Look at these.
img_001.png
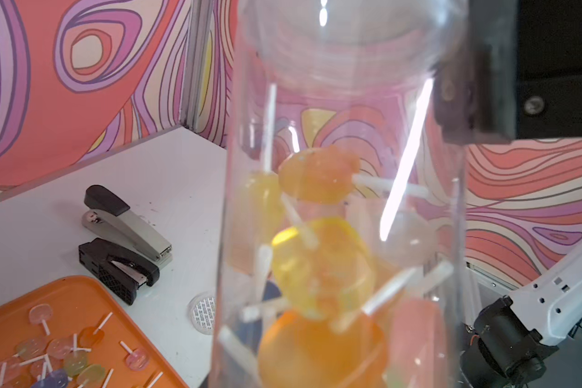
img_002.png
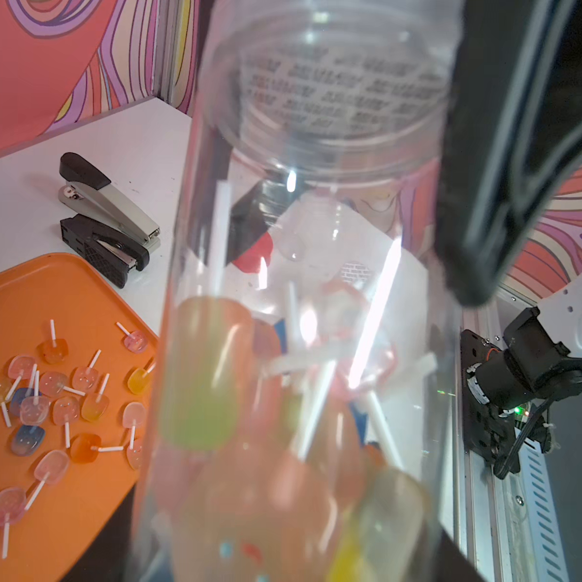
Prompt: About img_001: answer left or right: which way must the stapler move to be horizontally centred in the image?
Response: Right.

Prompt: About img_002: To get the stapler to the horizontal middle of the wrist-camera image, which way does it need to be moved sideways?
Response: Right.

